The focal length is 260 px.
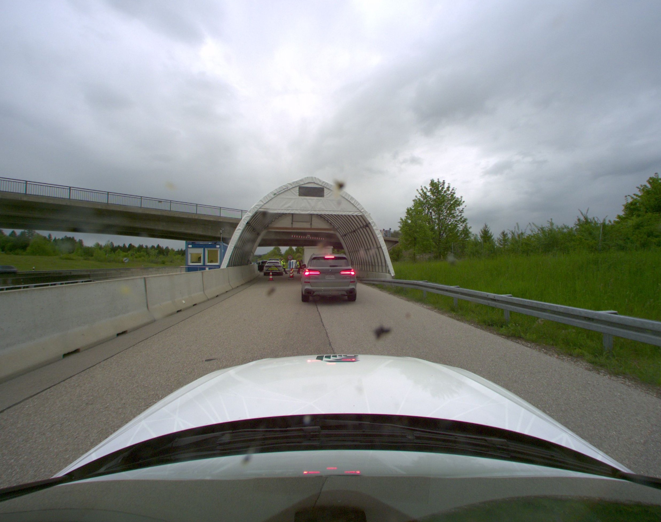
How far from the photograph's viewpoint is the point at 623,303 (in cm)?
554

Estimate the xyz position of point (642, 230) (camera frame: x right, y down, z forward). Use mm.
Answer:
(12512, -1227, 10176)

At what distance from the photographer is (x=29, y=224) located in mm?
29445

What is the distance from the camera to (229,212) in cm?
3085

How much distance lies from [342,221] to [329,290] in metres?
15.1

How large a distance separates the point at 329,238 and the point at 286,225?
16798 millimetres

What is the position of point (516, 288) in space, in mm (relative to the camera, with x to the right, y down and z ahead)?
(5663, 806, 7825)

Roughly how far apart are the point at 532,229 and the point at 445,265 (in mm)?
6707

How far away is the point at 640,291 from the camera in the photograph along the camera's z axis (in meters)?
5.54

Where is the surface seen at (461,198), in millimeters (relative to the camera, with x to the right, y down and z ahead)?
(16203, -7680, 31654)

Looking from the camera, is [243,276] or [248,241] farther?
[248,241]

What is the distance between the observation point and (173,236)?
112ft

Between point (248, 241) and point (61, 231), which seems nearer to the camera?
point (248, 241)

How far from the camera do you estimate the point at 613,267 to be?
21.5 feet

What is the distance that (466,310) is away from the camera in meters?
7.53

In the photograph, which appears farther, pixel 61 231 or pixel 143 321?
pixel 61 231

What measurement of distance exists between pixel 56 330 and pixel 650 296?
1121 centimetres

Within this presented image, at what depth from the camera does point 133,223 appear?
27.1 metres

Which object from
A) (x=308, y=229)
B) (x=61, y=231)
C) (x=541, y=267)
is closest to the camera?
(x=541, y=267)

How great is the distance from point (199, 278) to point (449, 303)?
889cm

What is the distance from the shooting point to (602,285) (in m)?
6.39

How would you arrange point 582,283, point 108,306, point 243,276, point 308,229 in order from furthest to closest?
point 308,229
point 243,276
point 582,283
point 108,306

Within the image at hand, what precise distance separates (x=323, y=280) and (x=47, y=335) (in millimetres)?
6188
